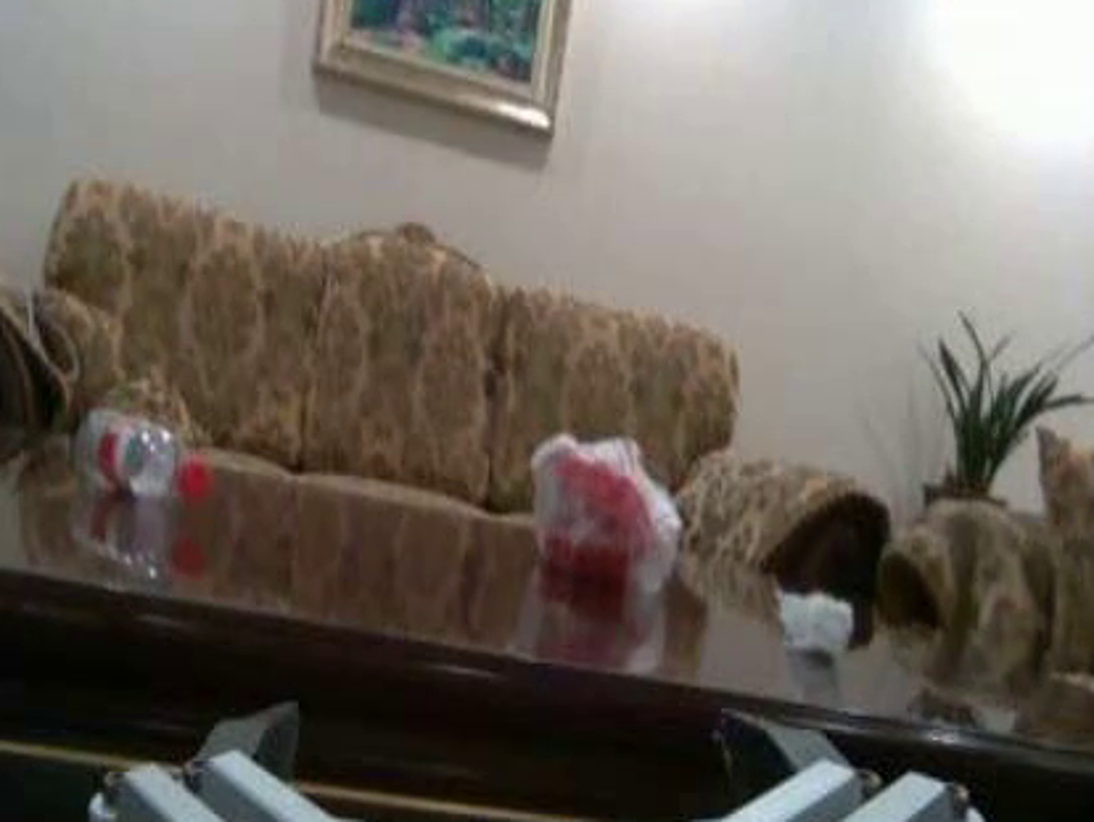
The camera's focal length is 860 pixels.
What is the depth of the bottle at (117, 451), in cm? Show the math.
Physical size ≈ 11.9 cm
Endpoints: (77, 441), (177, 466)
Size in pixels = √((177 − 77)² + (466 − 441)²) = 103 px
Depth = focal length × physical size / size in pixels = 860 × 11.9 / 103 = 99.4 cm
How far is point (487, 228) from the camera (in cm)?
286.4
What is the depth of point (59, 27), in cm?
262.3
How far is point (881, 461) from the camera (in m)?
3.115
